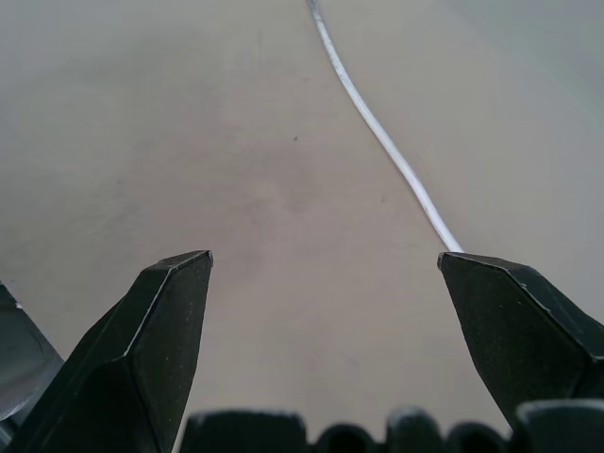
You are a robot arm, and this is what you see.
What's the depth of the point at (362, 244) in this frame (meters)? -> The distance from the camera to the point at (362, 244) is 0.229 meters.
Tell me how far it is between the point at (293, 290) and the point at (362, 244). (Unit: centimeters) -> The distance from the point at (293, 290) to the point at (362, 244) is 5.5 centimeters.
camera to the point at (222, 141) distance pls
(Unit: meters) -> Measured from the camera, the point at (222, 141) is 0.238 meters away.
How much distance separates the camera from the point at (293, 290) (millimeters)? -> From the viewpoint of this photo, the point at (293, 290) is 203 millimeters away.
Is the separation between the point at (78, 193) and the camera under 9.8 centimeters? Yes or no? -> No.
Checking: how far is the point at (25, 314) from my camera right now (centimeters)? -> The estimated depth of the point at (25, 314) from the camera is 17.4 centimeters.
